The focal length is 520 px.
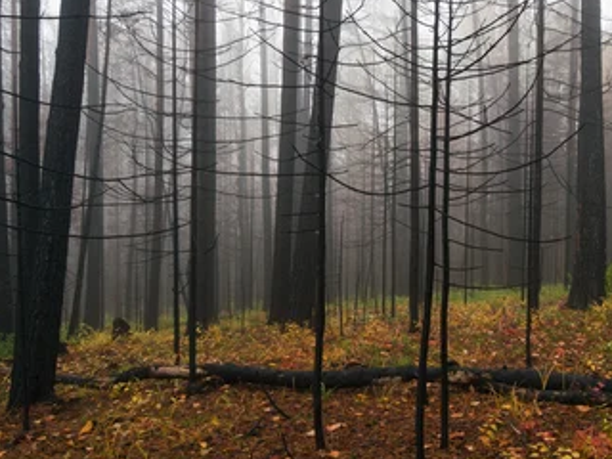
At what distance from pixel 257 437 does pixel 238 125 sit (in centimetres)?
2667

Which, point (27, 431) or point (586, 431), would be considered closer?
point (586, 431)

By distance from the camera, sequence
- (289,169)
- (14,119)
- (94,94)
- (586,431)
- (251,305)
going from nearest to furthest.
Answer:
(586,431)
(14,119)
(289,169)
(94,94)
(251,305)

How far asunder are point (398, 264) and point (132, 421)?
25.6m

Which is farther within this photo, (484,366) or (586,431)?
(484,366)

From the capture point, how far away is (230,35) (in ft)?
89.1

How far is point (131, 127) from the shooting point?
25605mm

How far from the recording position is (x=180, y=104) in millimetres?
16700

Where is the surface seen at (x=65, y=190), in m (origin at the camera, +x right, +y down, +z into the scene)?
(-2.63, -0.46, 6.47)

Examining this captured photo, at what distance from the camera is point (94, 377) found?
7634 mm

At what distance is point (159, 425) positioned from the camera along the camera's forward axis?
5577 mm

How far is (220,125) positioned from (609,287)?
24.0 metres

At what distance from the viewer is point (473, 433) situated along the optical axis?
4.33m

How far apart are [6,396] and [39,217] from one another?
2608mm

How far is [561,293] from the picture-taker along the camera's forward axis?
1343 centimetres

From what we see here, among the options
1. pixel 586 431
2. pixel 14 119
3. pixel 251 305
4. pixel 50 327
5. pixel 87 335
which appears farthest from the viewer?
pixel 251 305

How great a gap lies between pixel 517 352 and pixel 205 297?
7.69m

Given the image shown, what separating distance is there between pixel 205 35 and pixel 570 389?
897 centimetres

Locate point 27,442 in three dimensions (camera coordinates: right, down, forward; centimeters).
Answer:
(-263, 206, 579)

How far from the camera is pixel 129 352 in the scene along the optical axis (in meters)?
9.78

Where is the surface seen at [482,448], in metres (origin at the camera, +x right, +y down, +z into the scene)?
(1.40, 1.72, 4.04)

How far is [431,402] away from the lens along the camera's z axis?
16.5ft

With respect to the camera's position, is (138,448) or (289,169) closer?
(138,448)
